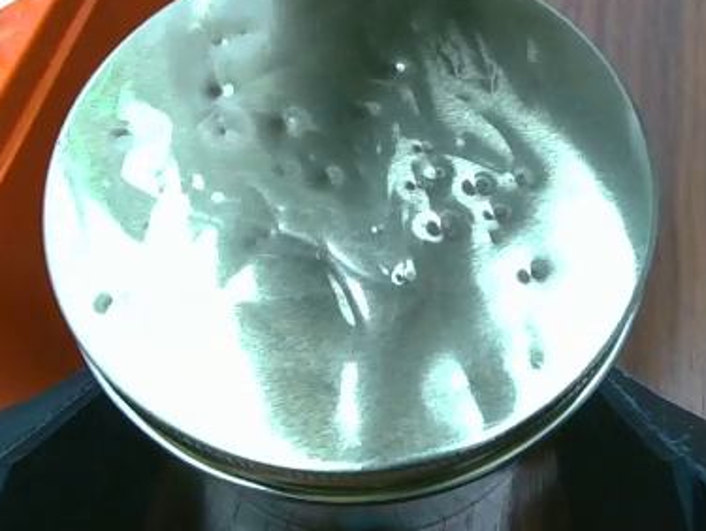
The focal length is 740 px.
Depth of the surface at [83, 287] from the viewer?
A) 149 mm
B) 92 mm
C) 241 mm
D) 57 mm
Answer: B)
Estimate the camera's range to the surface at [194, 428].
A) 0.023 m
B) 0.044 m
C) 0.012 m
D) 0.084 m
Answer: D)
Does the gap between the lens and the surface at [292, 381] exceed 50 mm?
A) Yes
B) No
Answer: A)
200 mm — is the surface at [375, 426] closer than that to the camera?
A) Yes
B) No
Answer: A)
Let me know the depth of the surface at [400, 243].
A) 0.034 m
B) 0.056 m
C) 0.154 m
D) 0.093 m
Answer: D)
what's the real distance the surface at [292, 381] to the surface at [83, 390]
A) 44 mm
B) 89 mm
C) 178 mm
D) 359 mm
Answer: A)
